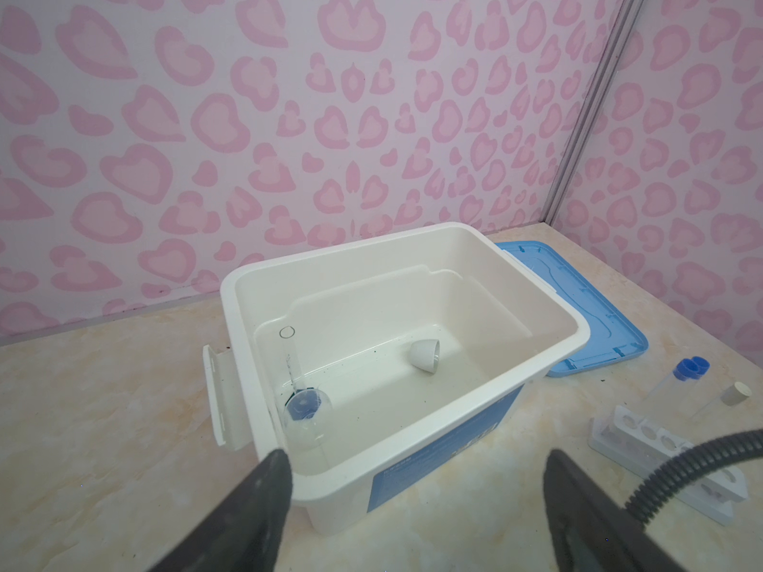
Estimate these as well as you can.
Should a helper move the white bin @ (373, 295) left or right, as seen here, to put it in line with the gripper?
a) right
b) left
a)
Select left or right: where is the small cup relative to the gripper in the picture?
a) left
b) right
b)
